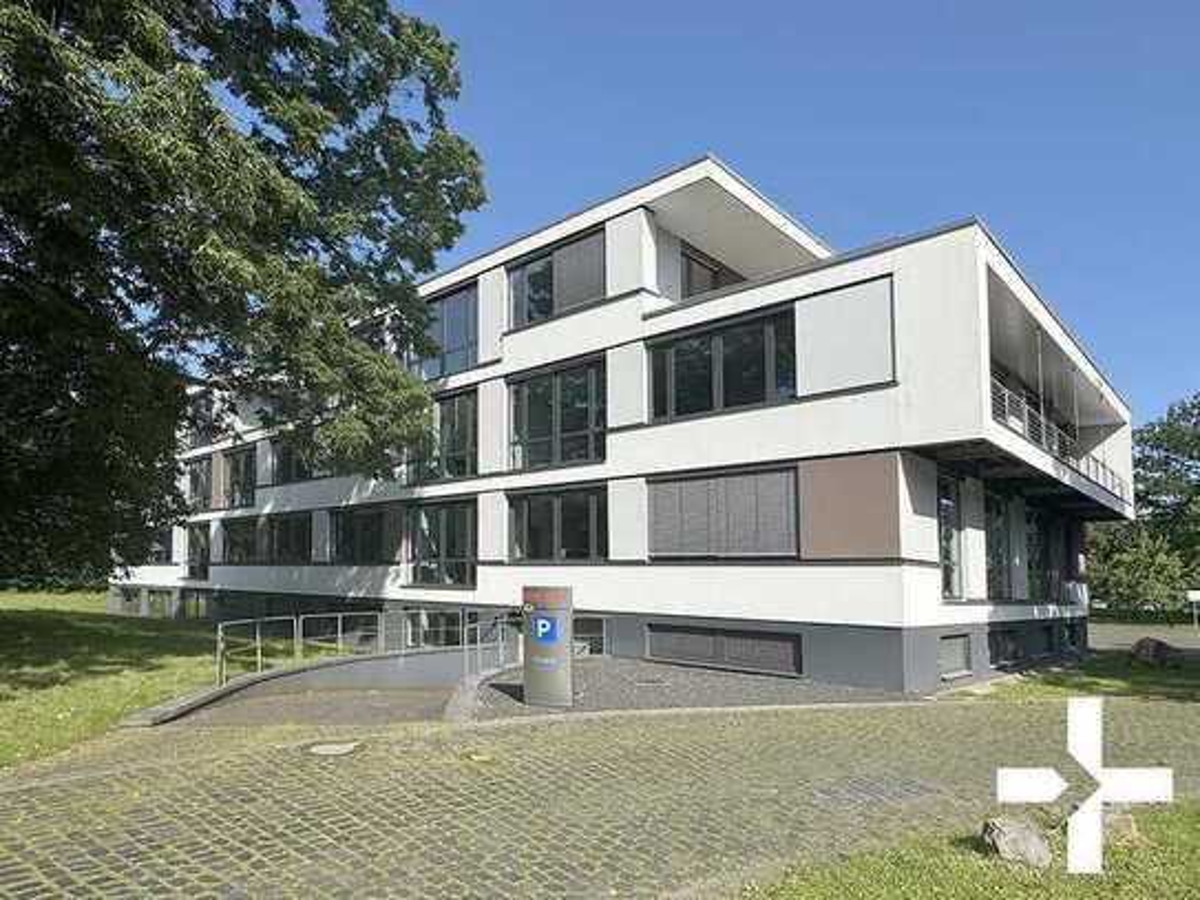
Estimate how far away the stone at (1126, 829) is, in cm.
680.9
